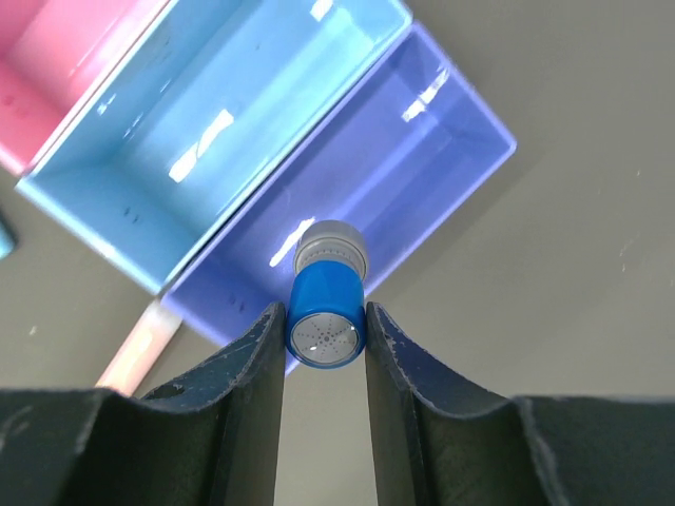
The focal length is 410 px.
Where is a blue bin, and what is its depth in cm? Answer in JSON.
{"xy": [230, 79], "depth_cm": 23.5}
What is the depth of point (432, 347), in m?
0.301
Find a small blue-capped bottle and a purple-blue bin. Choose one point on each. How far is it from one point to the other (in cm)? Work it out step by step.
Small blue-capped bottle: pixel (327, 313), depth ≈ 13.6 cm
Purple-blue bin: pixel (408, 144), depth ≈ 25.4 cm
Offset in the image plane ≈ 9.9 cm
Depth offset = 25.4 − 13.6 = 11.8 cm
Total distance = √(offset in the image plane² + depth offset²) = √(9.9² + 11.8²) = 15.4 cm
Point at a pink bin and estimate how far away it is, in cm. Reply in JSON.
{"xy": [59, 44], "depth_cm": 22.3}
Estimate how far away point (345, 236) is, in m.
0.177
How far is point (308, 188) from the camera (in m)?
0.256
